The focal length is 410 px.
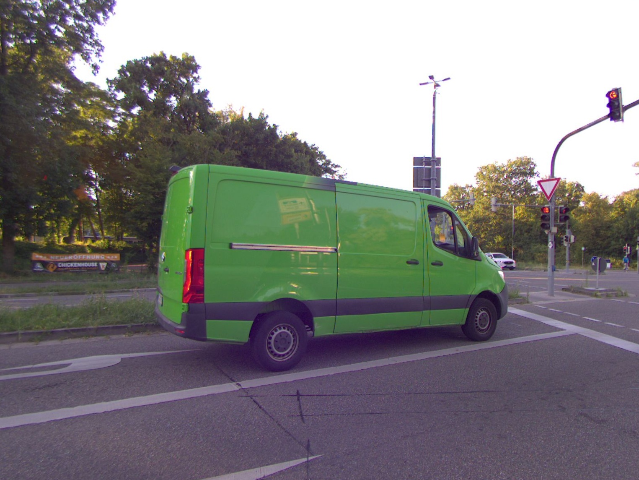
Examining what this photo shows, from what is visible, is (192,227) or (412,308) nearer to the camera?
(192,227)

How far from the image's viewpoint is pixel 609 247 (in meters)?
60.3

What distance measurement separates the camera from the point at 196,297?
4.46 metres

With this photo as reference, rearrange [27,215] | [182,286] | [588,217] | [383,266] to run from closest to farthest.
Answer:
[182,286] < [383,266] < [27,215] < [588,217]

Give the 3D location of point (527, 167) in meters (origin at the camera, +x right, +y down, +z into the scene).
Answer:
(38.19, -12.84, 75.33)

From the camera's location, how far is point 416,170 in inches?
1279

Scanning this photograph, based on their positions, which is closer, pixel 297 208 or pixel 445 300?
pixel 297 208

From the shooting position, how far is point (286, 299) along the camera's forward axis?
5.23m

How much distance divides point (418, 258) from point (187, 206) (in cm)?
334

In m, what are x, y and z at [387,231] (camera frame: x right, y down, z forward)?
(0.96, -0.11, 5.83)

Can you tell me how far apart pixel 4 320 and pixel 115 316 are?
150 centimetres

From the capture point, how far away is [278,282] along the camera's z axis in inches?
192

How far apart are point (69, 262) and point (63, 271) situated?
227 centimetres

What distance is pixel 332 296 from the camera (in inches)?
209

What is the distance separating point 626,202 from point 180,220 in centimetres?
7046

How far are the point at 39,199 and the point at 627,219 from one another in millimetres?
68154

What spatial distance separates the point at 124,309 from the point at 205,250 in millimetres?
3683

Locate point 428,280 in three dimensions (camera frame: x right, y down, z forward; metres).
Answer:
(1.62, 0.58, 6.14)

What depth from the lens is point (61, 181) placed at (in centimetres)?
2137

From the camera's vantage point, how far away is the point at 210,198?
4.59 m

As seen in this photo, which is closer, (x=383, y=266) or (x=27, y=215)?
(x=383, y=266)

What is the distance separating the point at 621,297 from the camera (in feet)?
42.5

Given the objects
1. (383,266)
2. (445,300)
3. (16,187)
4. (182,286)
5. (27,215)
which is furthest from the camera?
(27,215)
